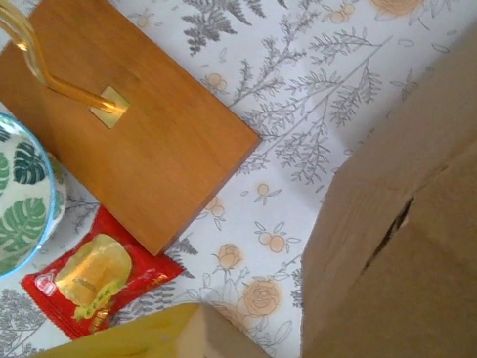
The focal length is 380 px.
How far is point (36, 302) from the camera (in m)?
0.297
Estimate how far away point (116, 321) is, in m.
0.307
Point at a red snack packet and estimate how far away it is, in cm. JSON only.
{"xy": [86, 287], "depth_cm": 28.7}
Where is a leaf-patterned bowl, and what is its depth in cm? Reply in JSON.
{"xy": [12, 185], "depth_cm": 31.2}
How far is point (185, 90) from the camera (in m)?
0.285
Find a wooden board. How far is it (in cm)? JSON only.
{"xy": [155, 167], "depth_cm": 28.6}
